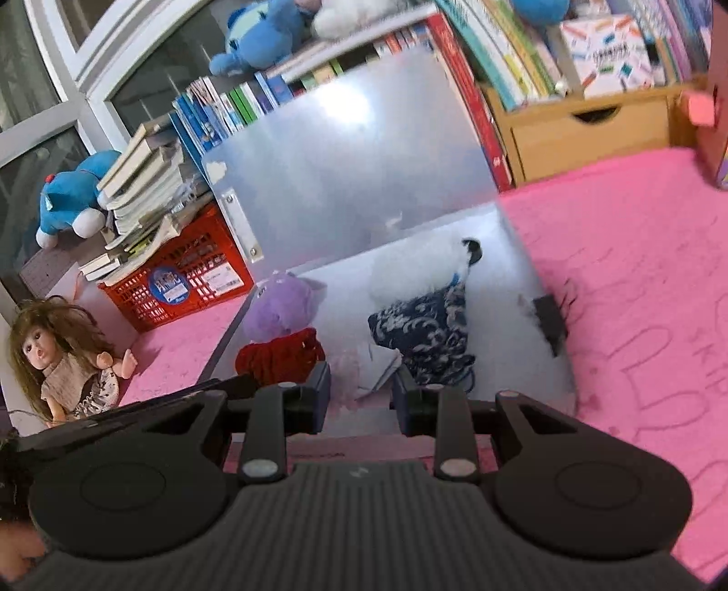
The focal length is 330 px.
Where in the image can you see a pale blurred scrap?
(364, 368)

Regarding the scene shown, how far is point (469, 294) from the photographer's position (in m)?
0.266

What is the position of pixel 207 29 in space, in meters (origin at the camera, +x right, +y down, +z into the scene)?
(-0.334, -0.570, 0.523)

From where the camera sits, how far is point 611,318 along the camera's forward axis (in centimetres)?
18.6

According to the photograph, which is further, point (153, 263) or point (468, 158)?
point (153, 263)

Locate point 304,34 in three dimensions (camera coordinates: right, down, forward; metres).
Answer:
(-0.082, -0.376, 0.393)

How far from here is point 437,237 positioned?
0.966ft

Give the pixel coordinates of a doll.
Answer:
(59, 355)

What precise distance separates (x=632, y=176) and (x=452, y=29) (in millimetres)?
273

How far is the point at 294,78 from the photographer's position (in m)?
0.351

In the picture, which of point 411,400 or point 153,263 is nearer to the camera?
point 411,400

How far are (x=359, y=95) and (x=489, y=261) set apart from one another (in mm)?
240

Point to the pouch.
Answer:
(423, 337)

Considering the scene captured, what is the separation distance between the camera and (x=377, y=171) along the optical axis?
14.78 inches

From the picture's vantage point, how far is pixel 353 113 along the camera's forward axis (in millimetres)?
358

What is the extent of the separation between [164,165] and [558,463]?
19.77 inches

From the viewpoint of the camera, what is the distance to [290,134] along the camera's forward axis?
0.373 m

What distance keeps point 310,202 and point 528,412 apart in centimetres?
36.2

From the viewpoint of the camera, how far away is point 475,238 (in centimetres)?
31.2

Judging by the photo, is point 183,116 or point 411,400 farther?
point 183,116
